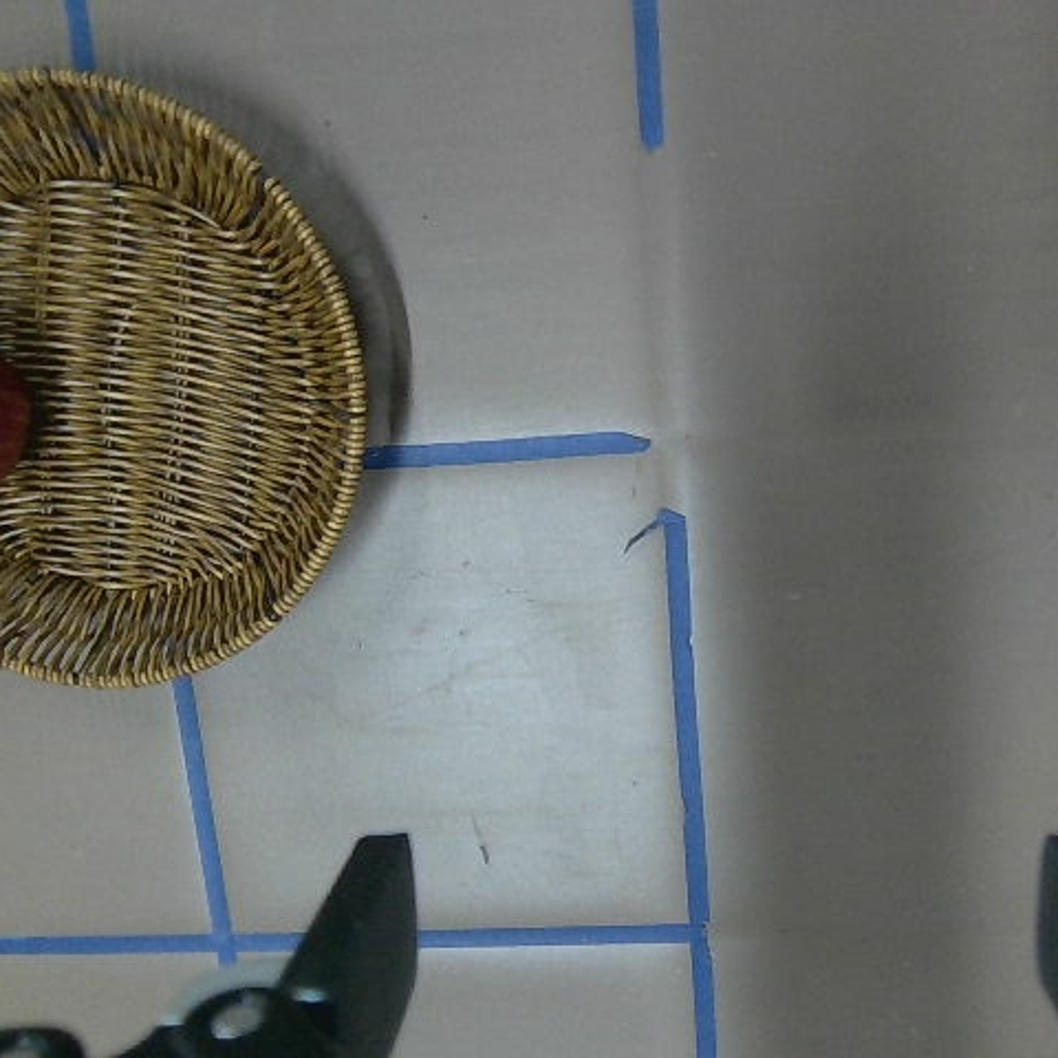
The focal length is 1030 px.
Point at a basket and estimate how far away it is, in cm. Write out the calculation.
Location: (98, 232)
Opposite edges: (137, 87), (137, 684)
Span in the image = 684 - 87 = 597 px
True span ≈ 24.1 cm
Depth = focal length * true span / span in the image = 1030 * 24.1 / 597 = 41.6 cm
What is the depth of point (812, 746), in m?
0.46
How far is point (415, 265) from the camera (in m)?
0.43
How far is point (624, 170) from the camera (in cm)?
41.8
